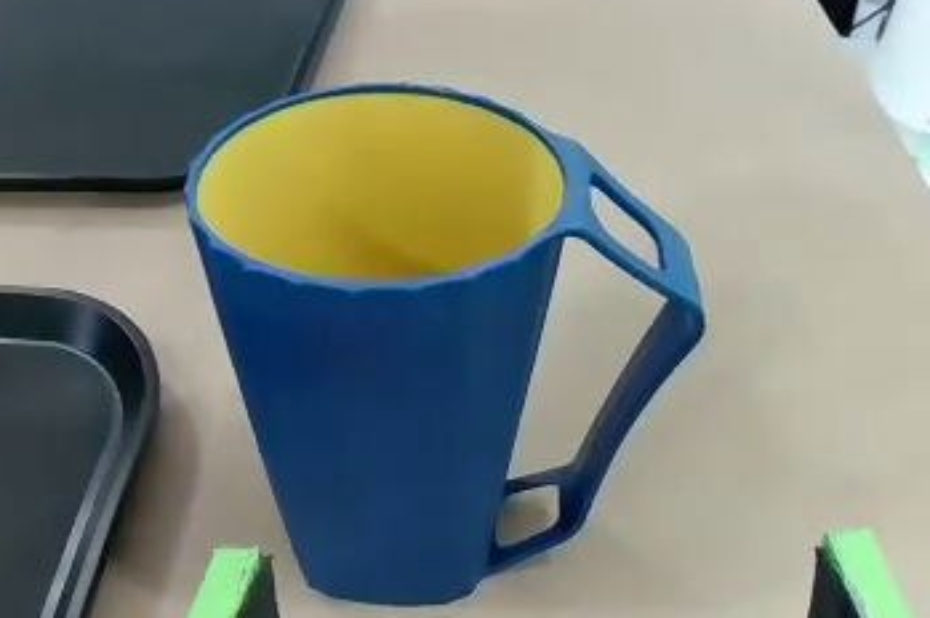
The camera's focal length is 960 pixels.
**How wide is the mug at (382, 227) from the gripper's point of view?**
10.0 cm

